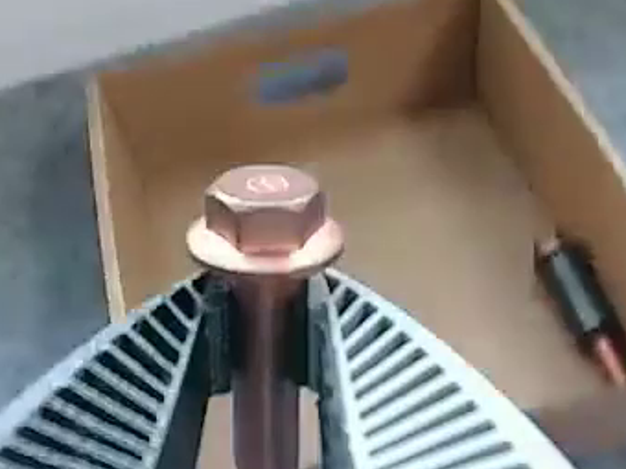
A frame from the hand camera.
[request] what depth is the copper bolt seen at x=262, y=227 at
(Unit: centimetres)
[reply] ~10.6 centimetres
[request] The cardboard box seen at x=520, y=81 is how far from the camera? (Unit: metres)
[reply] ~0.341 metres
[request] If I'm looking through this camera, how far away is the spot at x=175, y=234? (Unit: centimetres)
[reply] ~35.8 centimetres
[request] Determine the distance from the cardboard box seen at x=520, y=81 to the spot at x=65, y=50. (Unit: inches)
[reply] ~9.7 inches
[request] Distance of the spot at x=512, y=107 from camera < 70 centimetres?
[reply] yes
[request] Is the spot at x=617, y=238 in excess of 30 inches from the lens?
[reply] no
